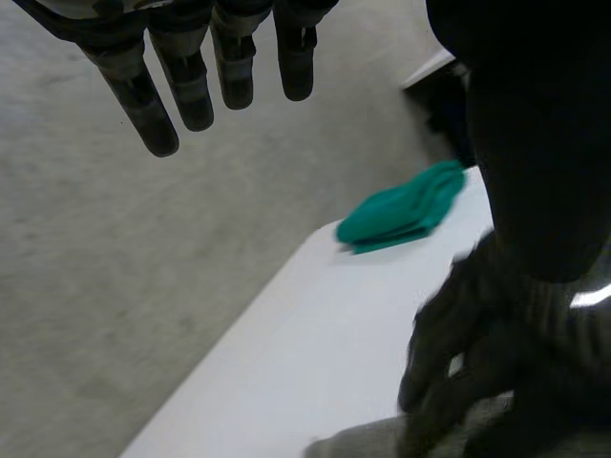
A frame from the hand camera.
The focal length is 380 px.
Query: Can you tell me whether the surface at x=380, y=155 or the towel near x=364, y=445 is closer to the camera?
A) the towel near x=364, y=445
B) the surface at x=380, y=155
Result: A
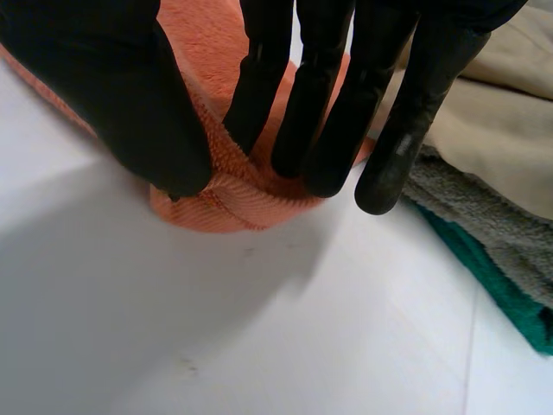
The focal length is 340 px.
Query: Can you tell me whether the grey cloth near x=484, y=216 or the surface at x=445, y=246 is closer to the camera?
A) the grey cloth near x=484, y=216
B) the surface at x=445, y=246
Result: A
